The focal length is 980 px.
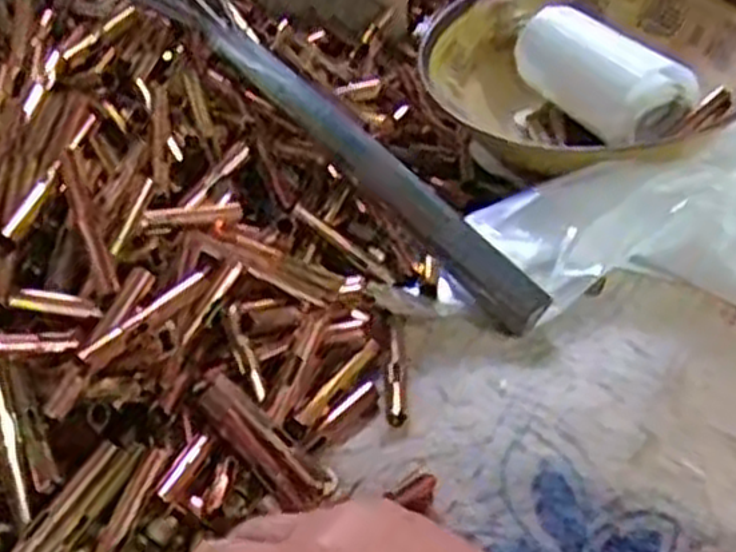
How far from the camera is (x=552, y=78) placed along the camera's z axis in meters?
0.577

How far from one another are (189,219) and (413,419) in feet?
0.431

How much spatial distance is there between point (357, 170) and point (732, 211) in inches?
7.54

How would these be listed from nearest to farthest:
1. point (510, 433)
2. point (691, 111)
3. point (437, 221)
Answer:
point (510, 433)
point (437, 221)
point (691, 111)

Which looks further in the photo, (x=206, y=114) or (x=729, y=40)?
(x=729, y=40)

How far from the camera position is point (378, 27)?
2.304 feet

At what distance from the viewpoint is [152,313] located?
39.2 cm

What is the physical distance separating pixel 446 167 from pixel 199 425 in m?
0.246

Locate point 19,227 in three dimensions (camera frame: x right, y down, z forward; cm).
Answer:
(-13.8, -1.9, 38.4)

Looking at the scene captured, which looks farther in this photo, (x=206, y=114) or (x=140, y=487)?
(x=206, y=114)

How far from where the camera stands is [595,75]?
557 millimetres

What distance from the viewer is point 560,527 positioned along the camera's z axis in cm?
38.9

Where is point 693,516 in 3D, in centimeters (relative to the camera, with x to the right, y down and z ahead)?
(13.4, 9.9, 41.4)

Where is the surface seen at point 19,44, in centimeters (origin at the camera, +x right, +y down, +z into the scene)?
(-17.6, -11.7, 48.7)

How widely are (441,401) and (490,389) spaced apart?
0.075 ft

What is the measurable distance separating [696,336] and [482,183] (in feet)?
0.488

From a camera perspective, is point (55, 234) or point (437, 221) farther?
point (437, 221)

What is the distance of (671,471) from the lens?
0.425 metres

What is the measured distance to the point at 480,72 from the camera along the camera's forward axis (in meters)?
0.605

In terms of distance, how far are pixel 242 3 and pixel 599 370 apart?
1.452ft

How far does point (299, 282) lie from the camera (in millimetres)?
443

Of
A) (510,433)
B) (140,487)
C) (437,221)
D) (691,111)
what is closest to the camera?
(140,487)

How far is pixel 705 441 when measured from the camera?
0.442 metres
